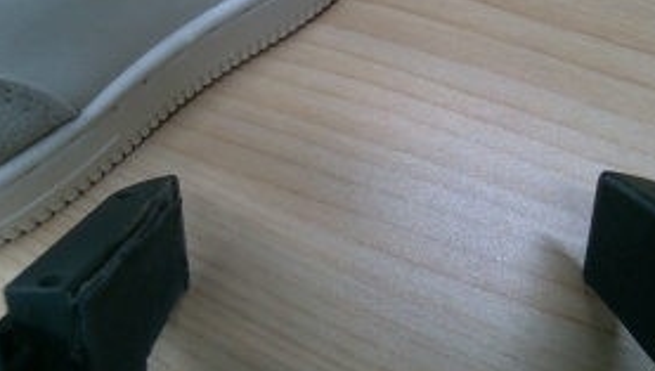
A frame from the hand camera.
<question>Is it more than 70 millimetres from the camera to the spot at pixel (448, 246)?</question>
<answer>yes</answer>
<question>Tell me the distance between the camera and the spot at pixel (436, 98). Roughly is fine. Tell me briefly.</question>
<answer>Roughly 122 millimetres from the viewpoint.</answer>
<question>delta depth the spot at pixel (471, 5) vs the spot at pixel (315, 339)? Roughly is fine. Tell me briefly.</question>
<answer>That's about 38 millimetres.</answer>
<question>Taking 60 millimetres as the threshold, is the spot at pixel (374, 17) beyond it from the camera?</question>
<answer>yes</answer>
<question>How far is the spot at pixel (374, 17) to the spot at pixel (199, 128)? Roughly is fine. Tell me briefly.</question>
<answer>About 54 millimetres apart.</answer>
